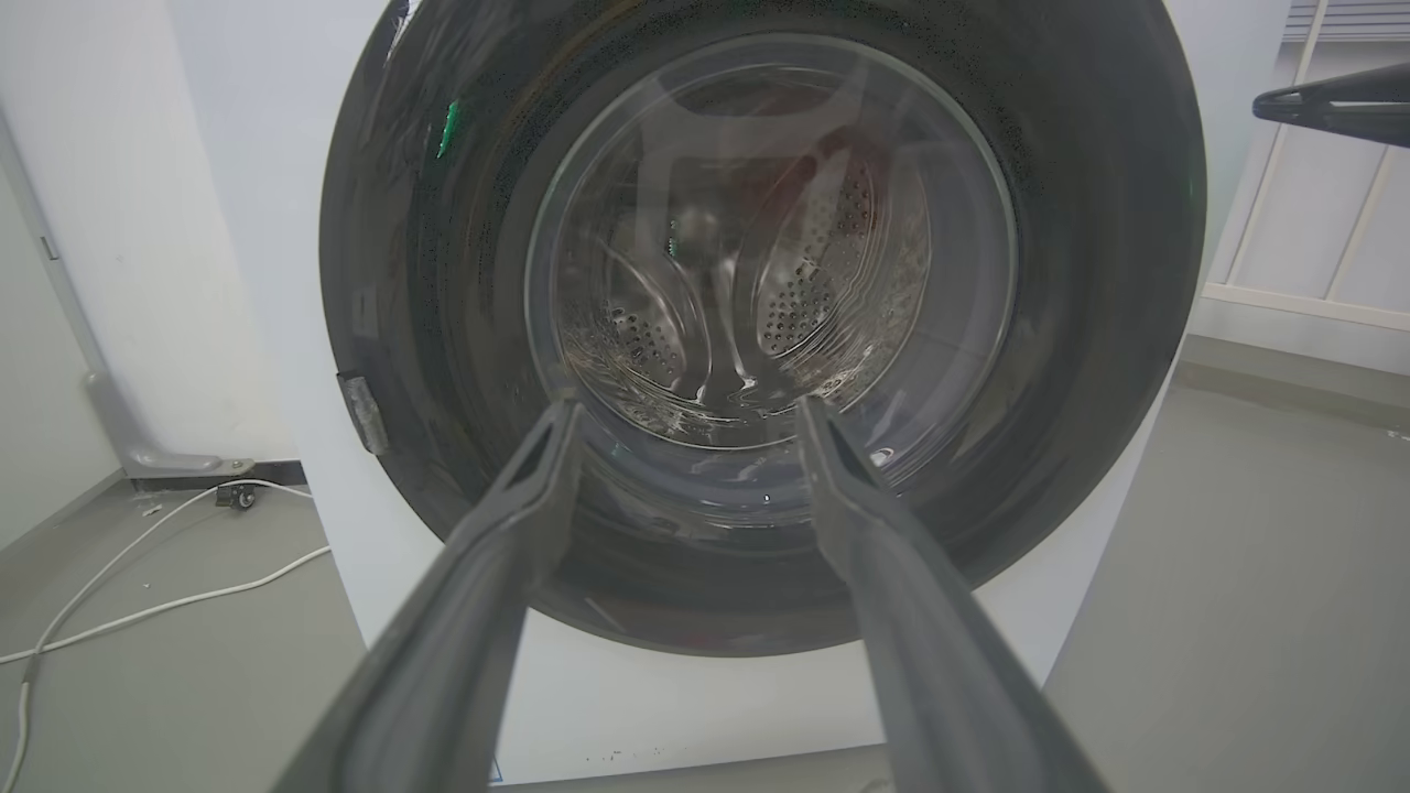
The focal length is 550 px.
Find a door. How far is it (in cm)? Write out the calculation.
Position in the image: (1102, 332)
Edge pixels: (327, 328), (1183, 328)
Span in the image = 1183 − 327 = 856 px
Physical span ≈ 49.8 cm
Depth = focal length × physical span ÷ span in the image = 550 × 49.8 ÷ 856 = 32.0 cm
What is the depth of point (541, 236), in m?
0.318
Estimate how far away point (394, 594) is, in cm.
39.8
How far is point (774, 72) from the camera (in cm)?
29.5
